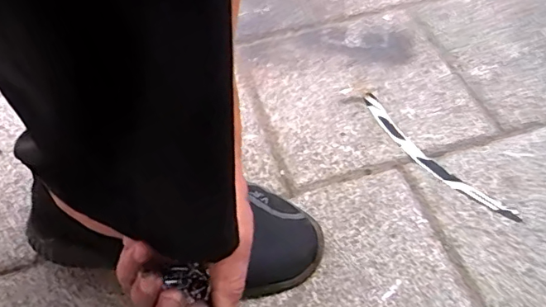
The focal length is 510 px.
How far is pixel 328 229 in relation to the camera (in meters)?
0.487

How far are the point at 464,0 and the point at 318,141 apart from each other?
32.6 centimetres

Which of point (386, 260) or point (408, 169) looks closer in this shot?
point (386, 260)

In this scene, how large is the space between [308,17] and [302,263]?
1.248ft

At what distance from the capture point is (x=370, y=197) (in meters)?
0.507

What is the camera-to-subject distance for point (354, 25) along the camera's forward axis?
673 millimetres

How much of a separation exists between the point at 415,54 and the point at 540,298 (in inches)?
12.58

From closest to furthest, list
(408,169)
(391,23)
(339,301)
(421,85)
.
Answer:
(339,301) < (408,169) < (421,85) < (391,23)

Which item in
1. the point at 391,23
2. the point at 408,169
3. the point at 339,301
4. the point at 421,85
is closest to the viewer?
the point at 339,301

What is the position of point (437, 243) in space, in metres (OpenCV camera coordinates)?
(0.154, 0.085, 0.475)

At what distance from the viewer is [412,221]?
489 millimetres

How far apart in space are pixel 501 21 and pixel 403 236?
0.361 metres

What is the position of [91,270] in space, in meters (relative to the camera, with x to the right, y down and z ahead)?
(-0.169, 0.109, 0.471)

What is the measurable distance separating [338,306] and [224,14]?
0.306 metres

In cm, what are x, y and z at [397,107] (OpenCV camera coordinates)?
(14.3, -5.3, 58.1)

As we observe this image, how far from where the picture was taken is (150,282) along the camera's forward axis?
1.075 feet

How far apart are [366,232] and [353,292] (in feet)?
0.201

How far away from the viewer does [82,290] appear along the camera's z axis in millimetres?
462

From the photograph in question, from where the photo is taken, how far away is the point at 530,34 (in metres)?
0.648

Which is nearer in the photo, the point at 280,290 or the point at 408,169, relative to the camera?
the point at 280,290

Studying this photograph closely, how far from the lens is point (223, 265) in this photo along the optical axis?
0.353 metres

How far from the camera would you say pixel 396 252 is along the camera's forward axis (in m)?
0.468

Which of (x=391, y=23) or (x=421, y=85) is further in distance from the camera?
(x=391, y=23)
